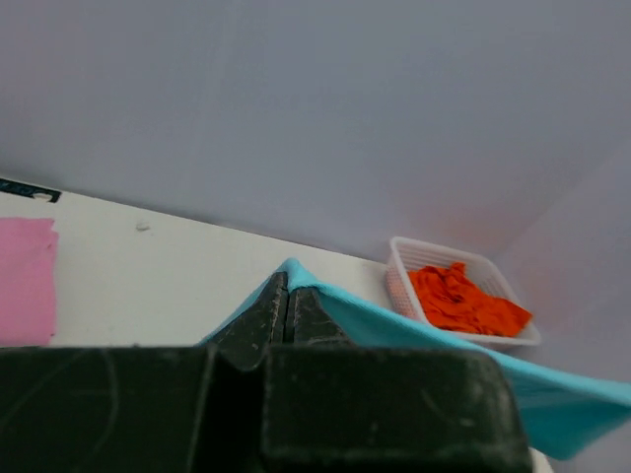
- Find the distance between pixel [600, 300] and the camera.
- 78.6 cm
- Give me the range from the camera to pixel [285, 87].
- 65.0 cm
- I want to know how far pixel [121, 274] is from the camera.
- 66.1 cm
